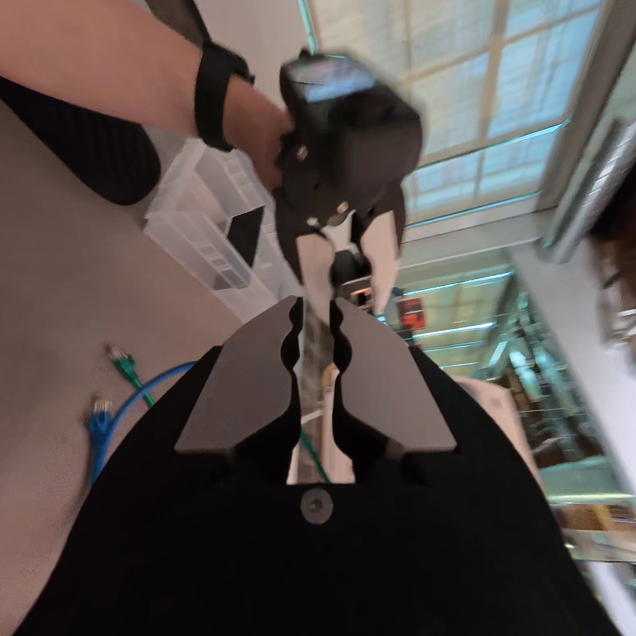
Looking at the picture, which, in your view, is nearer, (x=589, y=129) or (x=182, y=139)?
(x=182, y=139)

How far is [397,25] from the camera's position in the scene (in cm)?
201.1

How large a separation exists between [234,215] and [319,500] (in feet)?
1.88

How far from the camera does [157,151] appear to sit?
1.293ft

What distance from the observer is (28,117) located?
243 mm

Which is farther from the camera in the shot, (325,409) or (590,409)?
(590,409)

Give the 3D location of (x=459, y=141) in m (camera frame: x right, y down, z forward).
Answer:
(1.399, -1.755, 2.679)

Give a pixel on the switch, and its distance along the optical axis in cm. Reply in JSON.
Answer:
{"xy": [345, 268], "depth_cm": 22.5}

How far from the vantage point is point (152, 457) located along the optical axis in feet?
0.20

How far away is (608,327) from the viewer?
2.48 metres

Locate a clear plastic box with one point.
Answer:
[206, 229]

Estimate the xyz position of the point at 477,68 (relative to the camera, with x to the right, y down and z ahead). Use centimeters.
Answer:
(130.7, -205.6, 221.3)

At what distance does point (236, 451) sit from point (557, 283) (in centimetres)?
377.2

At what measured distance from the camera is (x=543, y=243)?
2920mm

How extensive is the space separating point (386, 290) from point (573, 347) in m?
3.22

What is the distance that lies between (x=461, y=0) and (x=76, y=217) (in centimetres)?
298.0

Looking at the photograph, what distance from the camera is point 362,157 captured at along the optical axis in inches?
3.90

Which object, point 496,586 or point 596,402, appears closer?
point 496,586

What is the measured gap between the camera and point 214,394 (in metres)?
0.08
